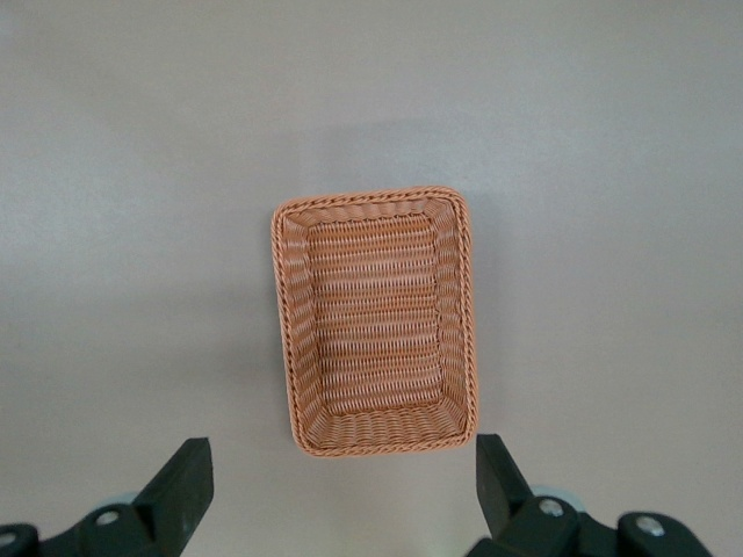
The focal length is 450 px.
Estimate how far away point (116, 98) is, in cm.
58.8
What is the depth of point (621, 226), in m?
0.599
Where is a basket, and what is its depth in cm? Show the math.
Location: (373, 267)
Edges: (367, 193), (389, 452)
Size in the image = sqrt((389 - 367)^2 + (452 - 193)^2) = 260 px
Physical size: about 33.2 cm
Distance = focal length * physical size / size in the image = 450 * 33.2 / 260 = 57.5 cm
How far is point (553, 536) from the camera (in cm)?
9.4
